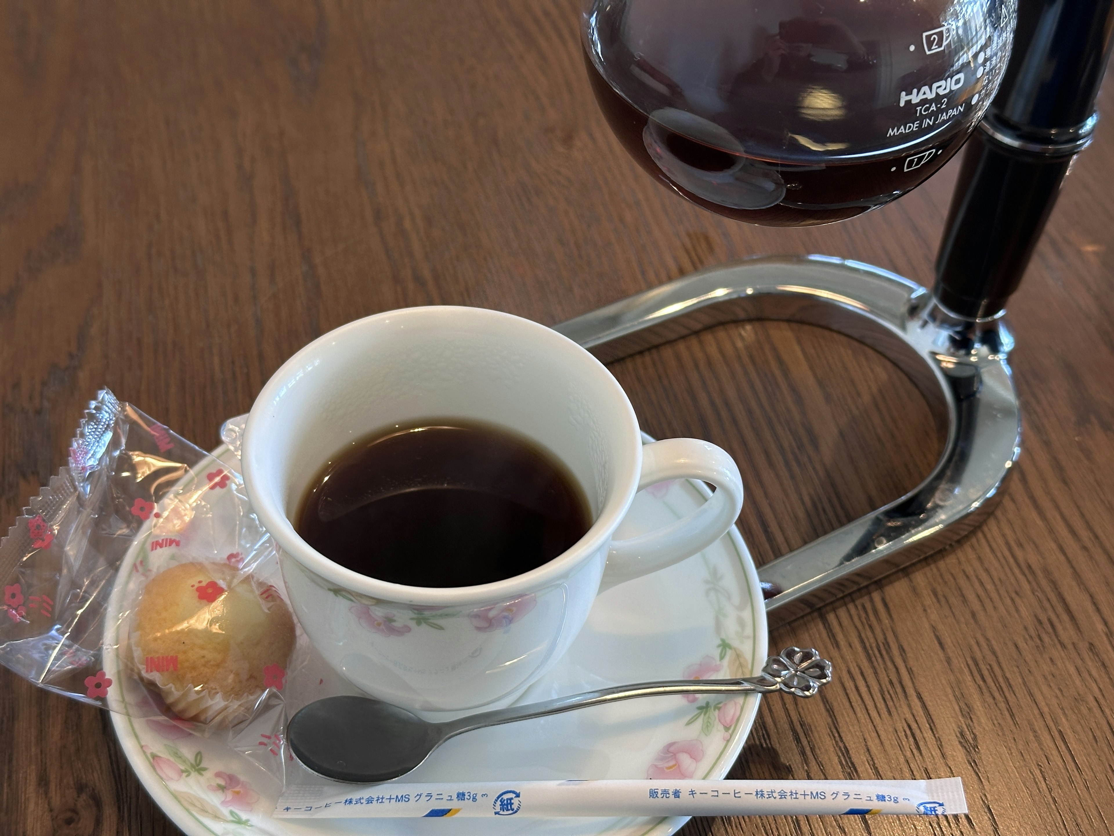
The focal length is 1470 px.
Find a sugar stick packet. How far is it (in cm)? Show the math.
Pixel: (619, 801)
Edge pixels: (280, 801), (965, 801)
Size in pixels = 965 - 280 = 685 px
Physical size: about 13.0 cm
Depth = focal length * physical size / size in pixels = 1470 * 13.0 / 685 = 27.9 cm
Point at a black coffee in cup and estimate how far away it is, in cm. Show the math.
Pixel: (444, 506)
Edge pixels: (299, 508), (586, 504)
Size in pixels = sqrt((586 - 299)^2 + (508 - 504)^2) = 287 px
Physical size: about 6.2 cm
Depth = focal length * physical size / size in pixels = 1470 * 6.2 / 287 = 31.8 cm
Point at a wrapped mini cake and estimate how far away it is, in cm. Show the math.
Pixel: (211, 640)
Edge pixels: (146, 585), (281, 689)
Size in pixels = sqrt((281 - 146)^2 + (689 - 585)^2) = 170 px
Physical size: about 3.4 cm
Depth = focal length * physical size / size in pixels = 1470 * 3.4 / 170 = 29.4 cm
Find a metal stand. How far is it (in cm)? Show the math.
Pixel: (897, 335)
Edge pixels: (690, 275), (990, 506)
Size in pixels = sqrt((990 - 690)^2 + (506 - 275)^2) = 379 px
Physical size: about 9.7 cm
Depth = focal length * physical size / size in pixels = 1470 * 9.7 / 379 = 37.6 cm
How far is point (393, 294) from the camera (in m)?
0.400
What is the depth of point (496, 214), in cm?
42.5
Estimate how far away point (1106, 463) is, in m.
0.358
